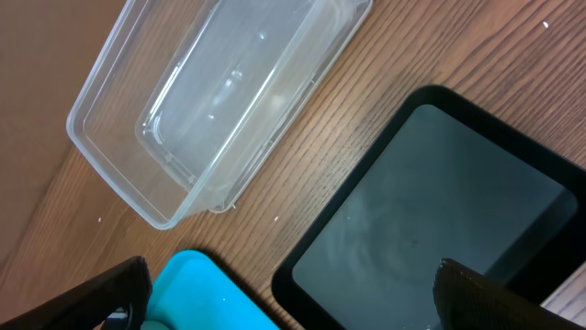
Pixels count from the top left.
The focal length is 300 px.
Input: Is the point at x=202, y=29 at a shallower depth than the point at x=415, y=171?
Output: no
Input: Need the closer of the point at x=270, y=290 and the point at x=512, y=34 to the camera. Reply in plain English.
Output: The point at x=512, y=34 sits closer.
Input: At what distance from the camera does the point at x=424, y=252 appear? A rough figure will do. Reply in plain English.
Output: That's 30 cm.
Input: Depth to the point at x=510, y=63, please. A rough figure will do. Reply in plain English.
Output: I'd say 28 cm.
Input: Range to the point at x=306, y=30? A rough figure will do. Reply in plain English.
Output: Approximately 26 cm.
